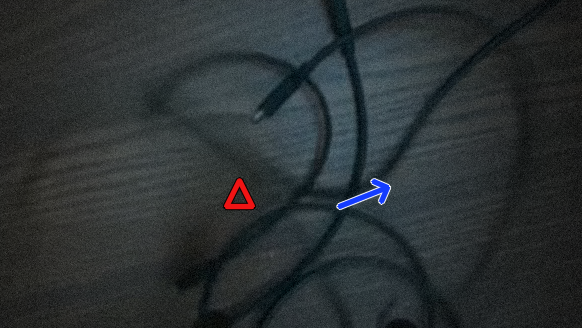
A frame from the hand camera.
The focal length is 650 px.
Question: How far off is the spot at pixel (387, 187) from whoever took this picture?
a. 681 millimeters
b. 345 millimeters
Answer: b.

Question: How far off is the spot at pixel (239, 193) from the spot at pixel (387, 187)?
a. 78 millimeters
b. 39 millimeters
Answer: a.

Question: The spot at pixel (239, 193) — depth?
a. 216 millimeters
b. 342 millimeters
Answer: b.

